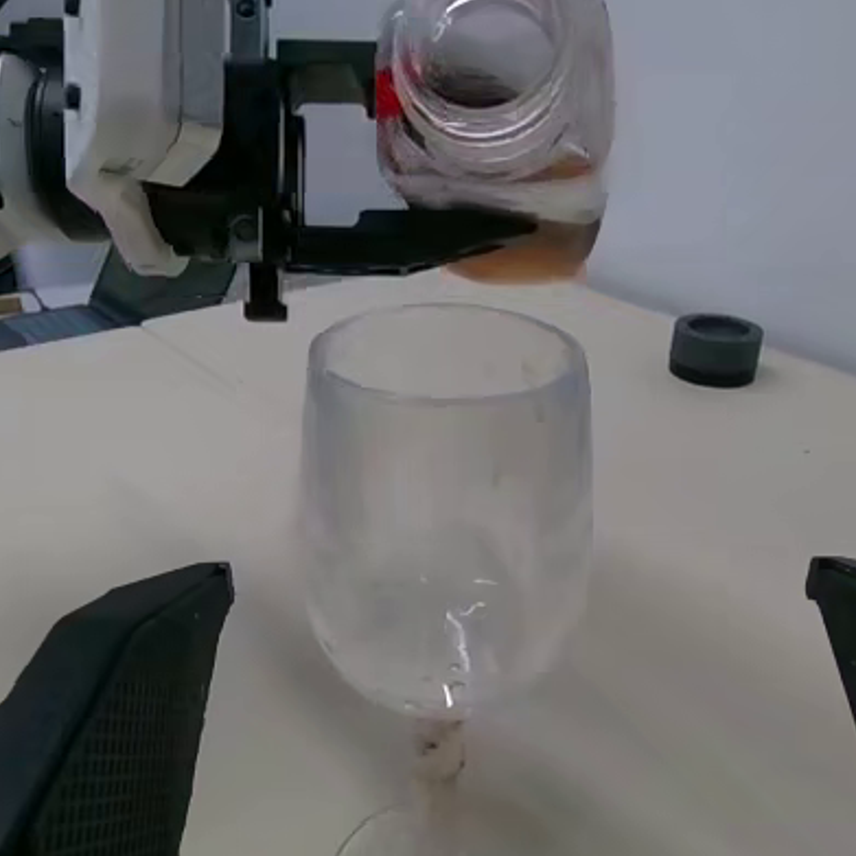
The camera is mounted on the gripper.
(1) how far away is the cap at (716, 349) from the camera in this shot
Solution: Roughly 56.4 cm from the viewpoint.
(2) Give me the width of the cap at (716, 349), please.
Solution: Somewhere near 5.7 cm.
